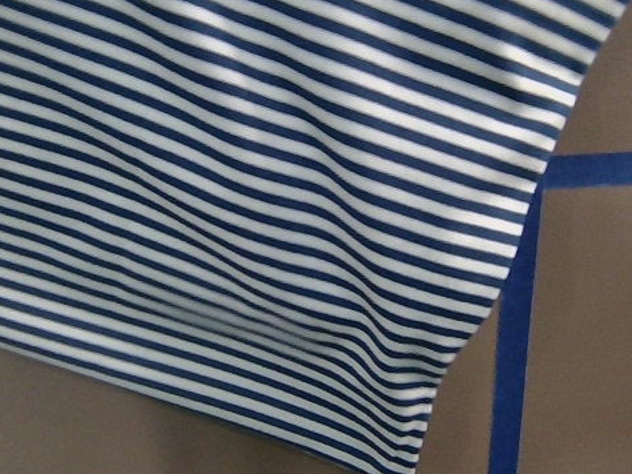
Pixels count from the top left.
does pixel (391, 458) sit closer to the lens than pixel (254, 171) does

no

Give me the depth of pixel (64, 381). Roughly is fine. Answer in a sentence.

The z-distance from the camera to pixel (64, 381) is 22cm.

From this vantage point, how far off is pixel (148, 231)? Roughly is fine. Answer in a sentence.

The distance from the camera to pixel (148, 231) is 20cm.

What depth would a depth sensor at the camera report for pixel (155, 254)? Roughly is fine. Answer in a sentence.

The photo places pixel (155, 254) at a depth of 20cm.

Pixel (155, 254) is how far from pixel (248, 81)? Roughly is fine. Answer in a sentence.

The segment joining pixel (248, 81) and pixel (155, 254) has a length of 7cm.

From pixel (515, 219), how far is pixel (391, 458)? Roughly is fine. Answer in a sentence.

Pixel (391, 458) lies at a distance from pixel (515, 219) of about 10cm.

